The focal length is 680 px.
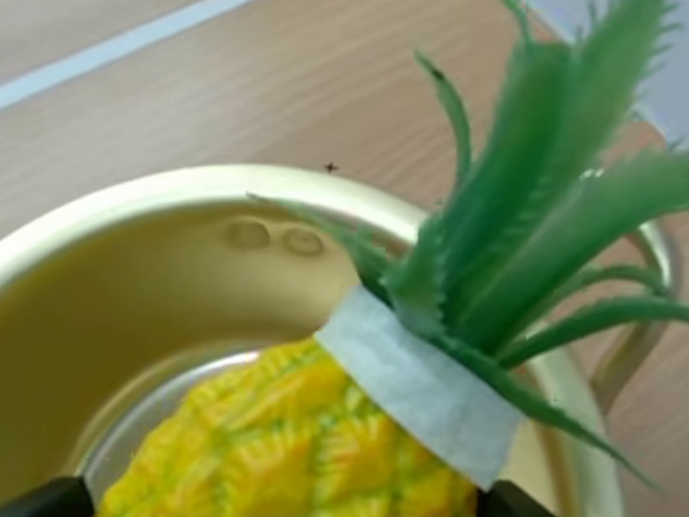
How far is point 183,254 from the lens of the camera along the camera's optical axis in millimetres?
183

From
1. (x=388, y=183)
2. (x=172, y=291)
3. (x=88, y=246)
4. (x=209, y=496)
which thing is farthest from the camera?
(x=388, y=183)

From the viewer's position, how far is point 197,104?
283 millimetres

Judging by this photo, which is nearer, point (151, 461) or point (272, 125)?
point (151, 461)

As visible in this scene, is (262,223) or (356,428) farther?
(262,223)

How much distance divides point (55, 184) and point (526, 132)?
220 mm

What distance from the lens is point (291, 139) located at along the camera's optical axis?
272mm

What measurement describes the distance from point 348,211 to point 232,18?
0.584ft

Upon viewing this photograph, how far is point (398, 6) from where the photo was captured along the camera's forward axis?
1.009 feet

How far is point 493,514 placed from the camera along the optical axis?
10.1 cm

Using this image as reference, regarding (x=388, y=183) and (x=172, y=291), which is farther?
(x=388, y=183)

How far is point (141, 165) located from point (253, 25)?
3.31 inches

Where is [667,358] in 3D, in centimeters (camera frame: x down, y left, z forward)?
(3.3, -10.6, 21.8)

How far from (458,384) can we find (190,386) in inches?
5.32

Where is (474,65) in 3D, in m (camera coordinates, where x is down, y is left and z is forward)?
(-0.079, -0.054, 0.288)

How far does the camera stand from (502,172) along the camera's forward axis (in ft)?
0.306

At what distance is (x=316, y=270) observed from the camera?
0.608ft

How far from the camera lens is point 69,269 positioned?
6.76 inches

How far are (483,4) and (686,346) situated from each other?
0.172 meters

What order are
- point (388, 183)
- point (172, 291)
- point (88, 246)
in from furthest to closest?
point (388, 183) > point (172, 291) > point (88, 246)

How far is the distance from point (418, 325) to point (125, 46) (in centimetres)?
25.0

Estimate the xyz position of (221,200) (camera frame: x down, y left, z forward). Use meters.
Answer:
(-0.014, 0.031, 0.173)

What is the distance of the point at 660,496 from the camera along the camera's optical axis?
19.5 centimetres
